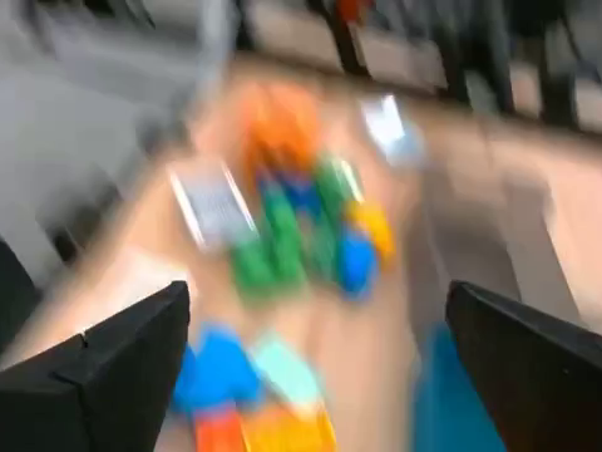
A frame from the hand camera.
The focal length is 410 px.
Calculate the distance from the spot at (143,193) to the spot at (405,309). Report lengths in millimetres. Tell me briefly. The spot at (405,309) lies at a distance from the spot at (143,193) of about 300 millimeters.
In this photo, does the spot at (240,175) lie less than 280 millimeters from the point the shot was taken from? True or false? false
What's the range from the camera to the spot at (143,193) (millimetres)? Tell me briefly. The estimated depth of the spot at (143,193) from the camera is 435 millimeters.
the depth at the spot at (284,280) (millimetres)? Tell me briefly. The camera sees the spot at (284,280) at a depth of 380 millimeters.
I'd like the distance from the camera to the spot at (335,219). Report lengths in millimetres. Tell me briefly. The distance between the lens and the spot at (335,219) is 426 millimeters.
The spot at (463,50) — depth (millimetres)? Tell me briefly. Measured from the camera, the spot at (463,50) is 429 millimeters away.
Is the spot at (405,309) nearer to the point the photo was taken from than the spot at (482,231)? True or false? true
